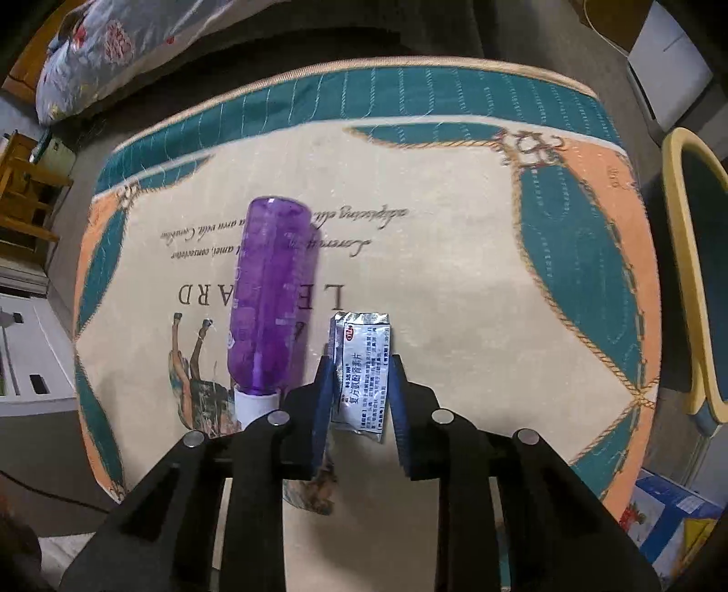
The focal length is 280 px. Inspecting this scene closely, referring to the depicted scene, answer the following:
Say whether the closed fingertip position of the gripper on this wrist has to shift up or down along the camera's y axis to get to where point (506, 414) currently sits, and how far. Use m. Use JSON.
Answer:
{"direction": "down", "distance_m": 0.020}

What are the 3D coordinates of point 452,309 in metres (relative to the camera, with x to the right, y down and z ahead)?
(0.043, 0.005, 0.126)

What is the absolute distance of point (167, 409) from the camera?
0.148 m

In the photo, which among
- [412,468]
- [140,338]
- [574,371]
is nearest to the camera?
[412,468]

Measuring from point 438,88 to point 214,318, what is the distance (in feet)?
0.666

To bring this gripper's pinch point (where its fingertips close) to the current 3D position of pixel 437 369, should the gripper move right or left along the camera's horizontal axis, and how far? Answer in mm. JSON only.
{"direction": "right", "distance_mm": 35}

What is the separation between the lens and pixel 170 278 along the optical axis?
0.521ft

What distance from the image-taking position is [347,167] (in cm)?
14.5

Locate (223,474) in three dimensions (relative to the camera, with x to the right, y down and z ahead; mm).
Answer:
(-41, 53, 65)

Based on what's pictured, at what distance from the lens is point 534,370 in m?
0.115

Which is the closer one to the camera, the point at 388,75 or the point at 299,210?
the point at 299,210

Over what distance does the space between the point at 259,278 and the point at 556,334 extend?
0.145 m

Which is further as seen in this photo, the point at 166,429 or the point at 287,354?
the point at 166,429

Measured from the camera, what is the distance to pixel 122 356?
0.160 meters

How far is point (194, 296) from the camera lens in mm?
154

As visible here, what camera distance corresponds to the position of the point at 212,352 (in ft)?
0.482

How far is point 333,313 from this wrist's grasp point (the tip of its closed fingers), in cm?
3.3

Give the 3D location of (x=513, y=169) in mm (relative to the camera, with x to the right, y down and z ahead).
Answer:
(85, -71, 127)

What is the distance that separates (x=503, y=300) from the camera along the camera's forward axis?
0.400 ft

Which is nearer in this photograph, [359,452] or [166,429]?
[359,452]

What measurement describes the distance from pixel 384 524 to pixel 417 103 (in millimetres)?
248

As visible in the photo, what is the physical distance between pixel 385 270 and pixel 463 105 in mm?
119

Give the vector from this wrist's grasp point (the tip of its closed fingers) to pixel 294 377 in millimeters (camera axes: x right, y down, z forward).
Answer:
(-34, 4, 7)

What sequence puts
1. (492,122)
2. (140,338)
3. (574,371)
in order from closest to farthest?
(574,371)
(492,122)
(140,338)

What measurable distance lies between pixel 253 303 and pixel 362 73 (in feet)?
0.559

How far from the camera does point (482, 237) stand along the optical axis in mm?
127

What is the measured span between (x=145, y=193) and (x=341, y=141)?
176 mm
